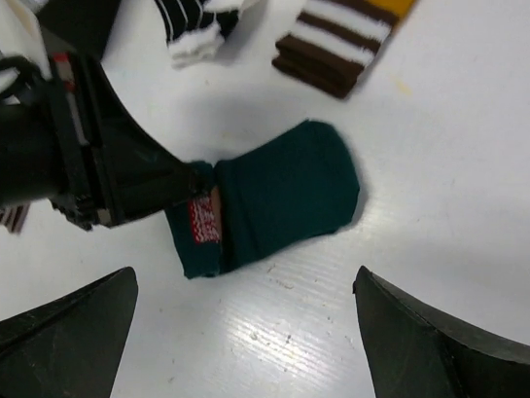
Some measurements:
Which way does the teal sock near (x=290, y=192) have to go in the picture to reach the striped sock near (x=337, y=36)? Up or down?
up
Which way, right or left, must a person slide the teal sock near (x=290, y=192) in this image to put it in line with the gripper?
left
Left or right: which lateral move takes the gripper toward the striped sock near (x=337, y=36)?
right
